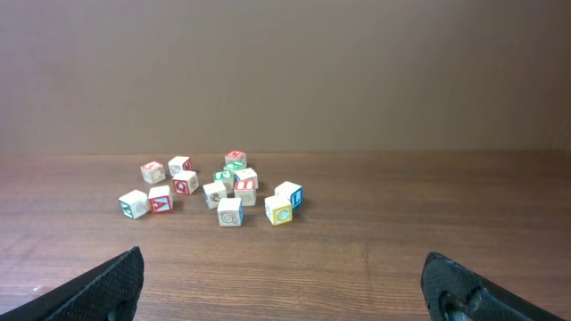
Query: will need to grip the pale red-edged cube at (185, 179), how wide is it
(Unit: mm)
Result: 41 mm.
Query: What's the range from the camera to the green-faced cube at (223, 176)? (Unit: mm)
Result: 485 mm.
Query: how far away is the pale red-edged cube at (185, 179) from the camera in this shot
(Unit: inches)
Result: 19.2 in.
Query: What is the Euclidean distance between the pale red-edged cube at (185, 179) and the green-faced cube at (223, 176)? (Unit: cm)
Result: 6.6 cm.
